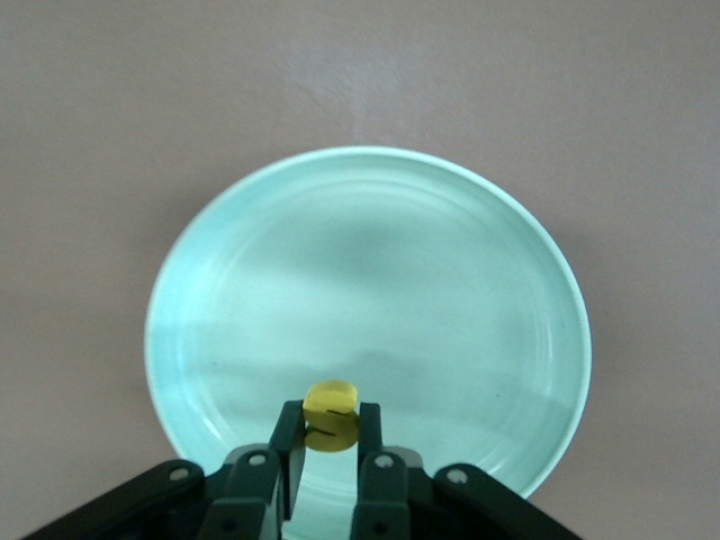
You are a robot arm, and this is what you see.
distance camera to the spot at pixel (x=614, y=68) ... 18.3 centimetres
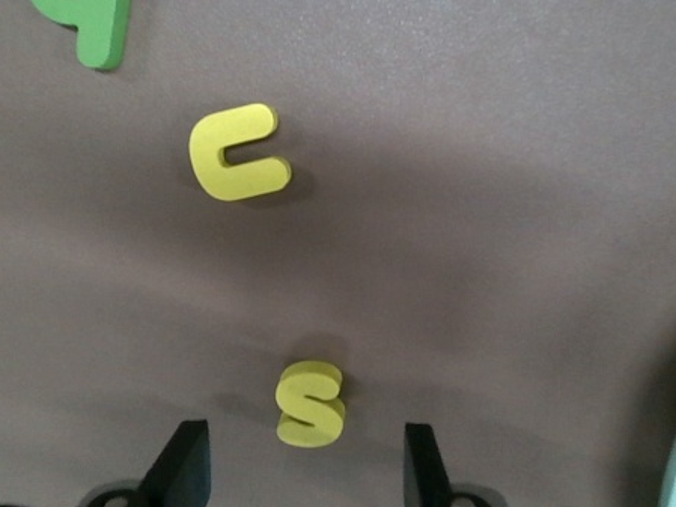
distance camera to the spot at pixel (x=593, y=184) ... 15.6 centimetres
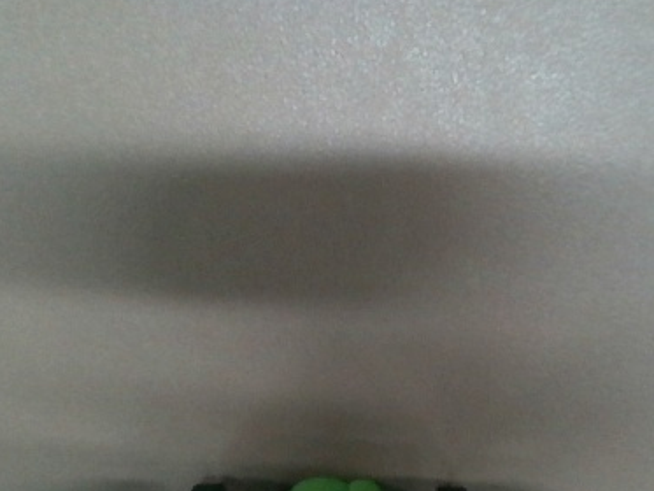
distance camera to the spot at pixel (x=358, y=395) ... 15.1 centimetres
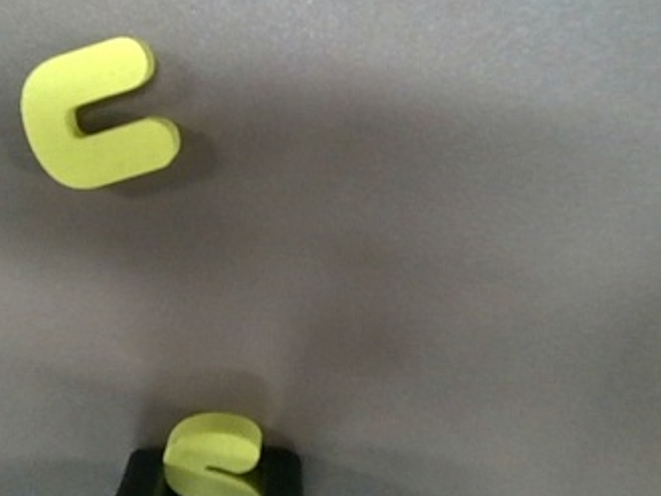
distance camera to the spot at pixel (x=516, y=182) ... 14.4 centimetres
